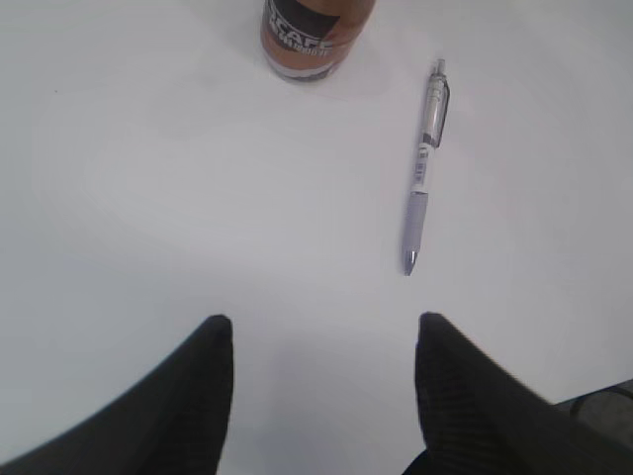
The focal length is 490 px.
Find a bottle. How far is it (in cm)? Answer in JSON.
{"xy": [309, 35], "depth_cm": 24.0}
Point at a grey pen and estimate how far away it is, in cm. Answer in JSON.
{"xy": [438, 93], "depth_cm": 31.8}
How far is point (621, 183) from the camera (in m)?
0.344
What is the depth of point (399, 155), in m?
0.313
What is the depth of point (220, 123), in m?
0.292
